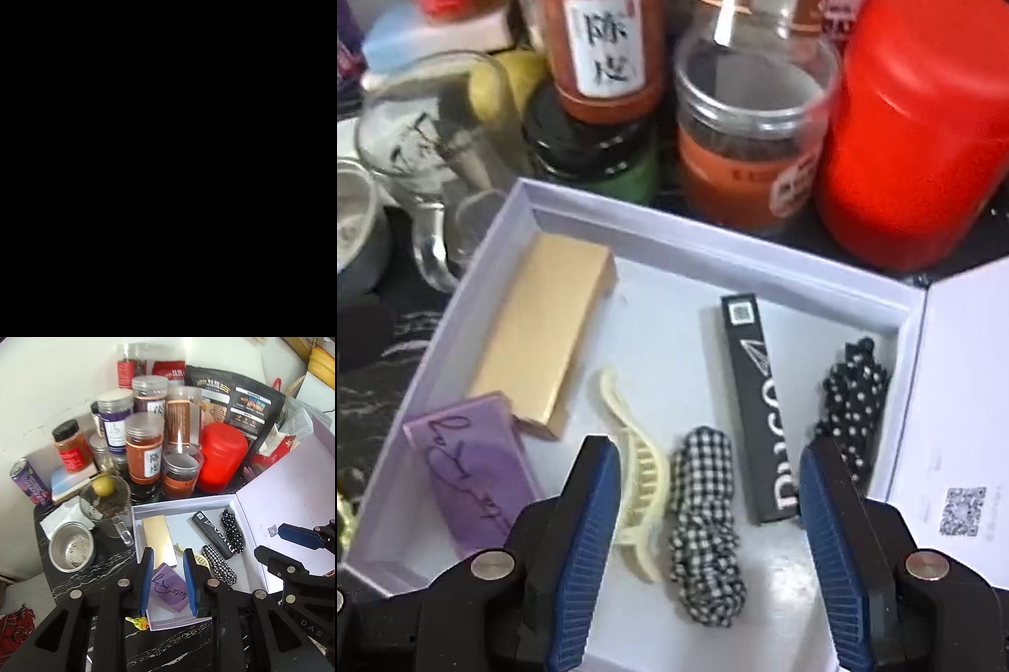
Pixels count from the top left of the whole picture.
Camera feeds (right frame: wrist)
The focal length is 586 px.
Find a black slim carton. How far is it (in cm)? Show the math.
Location: (761, 411)
Edges: (742, 294), (774, 521)
Apparent size = sqrt((774 - 742)**2 + (521 - 294)**2) = 229 px
Actual size ~ 11.5 cm
Distance = focal length * actual size / apparent size = 586 * 11.5 / 229 = 29.4 cm
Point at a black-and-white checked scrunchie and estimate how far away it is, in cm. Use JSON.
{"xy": [706, 534], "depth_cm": 24.7}
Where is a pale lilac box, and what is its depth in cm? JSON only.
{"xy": [493, 268], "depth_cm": 29.8}
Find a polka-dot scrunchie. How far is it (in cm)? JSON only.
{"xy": [851, 411], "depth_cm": 28.2}
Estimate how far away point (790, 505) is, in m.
0.26
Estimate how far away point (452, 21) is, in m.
0.35
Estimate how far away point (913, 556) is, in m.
0.08
